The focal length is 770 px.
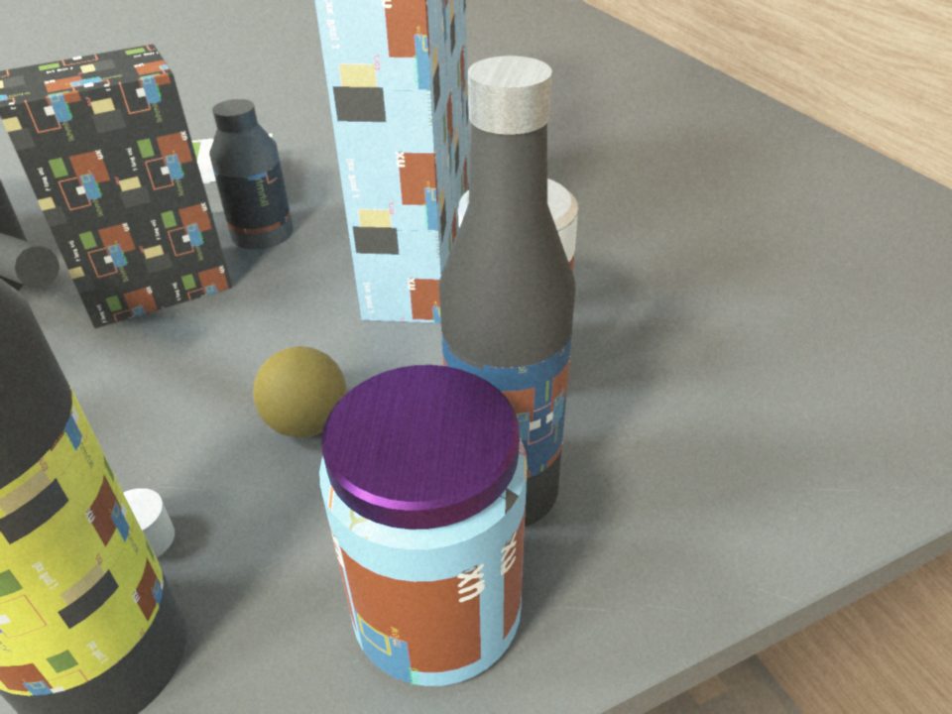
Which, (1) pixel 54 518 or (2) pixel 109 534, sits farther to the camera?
(2) pixel 109 534

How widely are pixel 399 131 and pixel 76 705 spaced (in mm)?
325

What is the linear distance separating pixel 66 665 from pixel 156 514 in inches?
3.96

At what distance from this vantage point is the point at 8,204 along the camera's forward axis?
1.870ft

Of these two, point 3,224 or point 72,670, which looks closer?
point 72,670

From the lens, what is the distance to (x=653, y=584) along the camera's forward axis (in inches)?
14.88

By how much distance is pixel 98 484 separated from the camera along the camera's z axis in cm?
27.9

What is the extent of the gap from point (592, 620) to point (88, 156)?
1.307 feet

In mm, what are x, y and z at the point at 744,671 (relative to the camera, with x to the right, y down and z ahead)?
(406, 477, 1158)

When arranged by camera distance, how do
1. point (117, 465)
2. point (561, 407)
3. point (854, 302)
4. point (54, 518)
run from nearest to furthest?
point (54, 518)
point (561, 407)
point (117, 465)
point (854, 302)

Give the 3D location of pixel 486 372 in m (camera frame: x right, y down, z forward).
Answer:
(0.005, 0.007, 0.332)

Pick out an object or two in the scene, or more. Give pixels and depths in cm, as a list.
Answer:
- jar (427,520): 26.3 cm
- box (116,179): 48.6 cm

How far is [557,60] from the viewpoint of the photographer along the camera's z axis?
90.8 cm

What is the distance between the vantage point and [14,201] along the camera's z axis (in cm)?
67.5

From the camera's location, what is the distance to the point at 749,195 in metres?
0.663

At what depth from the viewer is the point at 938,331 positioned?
0.521m

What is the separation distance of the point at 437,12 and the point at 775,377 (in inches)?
12.01

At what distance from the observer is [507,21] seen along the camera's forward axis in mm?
1019
